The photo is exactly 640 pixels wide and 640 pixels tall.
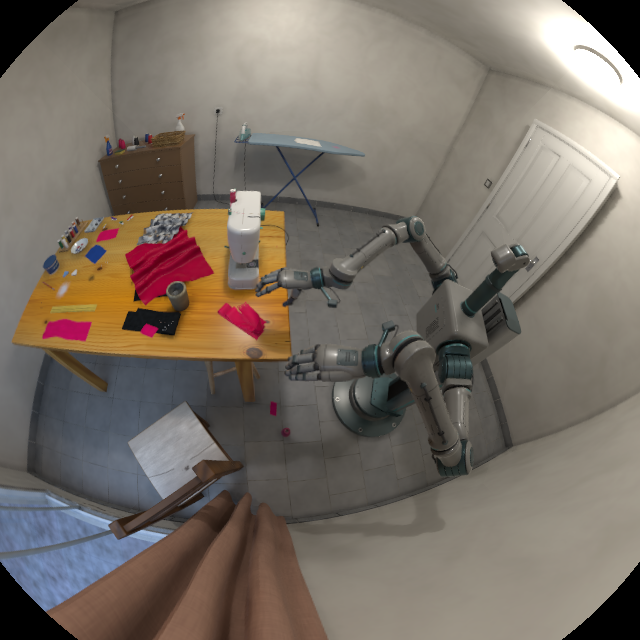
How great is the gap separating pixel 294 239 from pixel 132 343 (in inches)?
74.93

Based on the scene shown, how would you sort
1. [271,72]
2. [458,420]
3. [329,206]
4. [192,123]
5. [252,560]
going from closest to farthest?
[252,560] → [458,420] → [271,72] → [192,123] → [329,206]

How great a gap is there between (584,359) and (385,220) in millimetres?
2762

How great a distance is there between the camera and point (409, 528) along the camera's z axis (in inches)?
25.54

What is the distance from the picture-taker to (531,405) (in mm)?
1354

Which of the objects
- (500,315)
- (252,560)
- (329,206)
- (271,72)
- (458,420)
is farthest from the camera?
(329,206)

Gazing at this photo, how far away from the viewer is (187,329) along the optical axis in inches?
29.43

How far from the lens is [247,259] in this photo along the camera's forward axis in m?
0.807

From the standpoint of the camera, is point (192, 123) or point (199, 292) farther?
point (192, 123)

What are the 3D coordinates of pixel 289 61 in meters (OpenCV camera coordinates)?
(-0.275, -2.331, 1.264)

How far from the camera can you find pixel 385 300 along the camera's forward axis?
2108mm

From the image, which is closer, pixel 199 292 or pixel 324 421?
pixel 199 292

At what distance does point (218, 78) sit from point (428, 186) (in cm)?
273.4

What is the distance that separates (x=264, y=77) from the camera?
1374mm

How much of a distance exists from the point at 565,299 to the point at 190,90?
3647 mm

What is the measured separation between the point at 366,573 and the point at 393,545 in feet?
0.685

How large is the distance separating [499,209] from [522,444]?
6.711 ft

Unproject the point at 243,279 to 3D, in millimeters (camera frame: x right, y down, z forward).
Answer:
(-281, -149, 849)

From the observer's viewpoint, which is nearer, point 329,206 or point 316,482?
point 316,482

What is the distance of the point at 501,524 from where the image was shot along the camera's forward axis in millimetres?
390

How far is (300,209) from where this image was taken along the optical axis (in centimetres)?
264.8

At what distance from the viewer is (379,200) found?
9.093 feet

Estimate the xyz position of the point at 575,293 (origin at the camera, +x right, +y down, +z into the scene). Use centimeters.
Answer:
(183.2, -19.0, 102.6)
